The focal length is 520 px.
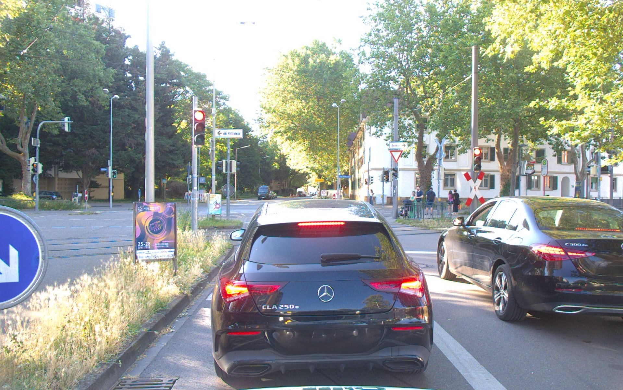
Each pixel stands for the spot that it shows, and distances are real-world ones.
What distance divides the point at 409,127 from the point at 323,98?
1652 centimetres

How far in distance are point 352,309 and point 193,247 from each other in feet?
26.7

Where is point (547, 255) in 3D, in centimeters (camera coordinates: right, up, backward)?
(241, -63, -546)

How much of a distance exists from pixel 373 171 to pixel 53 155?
34.5 metres

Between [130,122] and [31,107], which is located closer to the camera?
[31,107]

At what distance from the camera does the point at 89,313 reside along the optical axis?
537 centimetres

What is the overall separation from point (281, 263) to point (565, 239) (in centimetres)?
328

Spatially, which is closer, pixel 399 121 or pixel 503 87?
pixel 503 87

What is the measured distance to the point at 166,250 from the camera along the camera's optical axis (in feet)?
27.3

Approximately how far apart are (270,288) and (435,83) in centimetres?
4361

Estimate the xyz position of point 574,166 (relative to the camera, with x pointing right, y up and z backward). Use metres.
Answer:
(25.09, 2.34, -51.04)

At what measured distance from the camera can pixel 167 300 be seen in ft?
21.7

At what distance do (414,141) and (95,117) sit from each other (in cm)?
3210

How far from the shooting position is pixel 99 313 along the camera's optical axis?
5475 millimetres

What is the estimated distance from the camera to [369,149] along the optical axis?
63.5 metres

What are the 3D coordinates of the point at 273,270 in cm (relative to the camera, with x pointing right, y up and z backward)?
(-31, -53, -373)

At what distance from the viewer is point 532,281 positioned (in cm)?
566

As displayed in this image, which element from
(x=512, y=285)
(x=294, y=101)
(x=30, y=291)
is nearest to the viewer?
(x=30, y=291)

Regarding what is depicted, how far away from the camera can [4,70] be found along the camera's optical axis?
36.0 metres

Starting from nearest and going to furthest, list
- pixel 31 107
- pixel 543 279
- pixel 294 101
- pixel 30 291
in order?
pixel 30 291 < pixel 543 279 < pixel 31 107 < pixel 294 101

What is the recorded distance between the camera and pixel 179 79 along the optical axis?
62.6 meters

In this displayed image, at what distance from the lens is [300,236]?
3.96m

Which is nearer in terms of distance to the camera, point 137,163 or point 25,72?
point 25,72
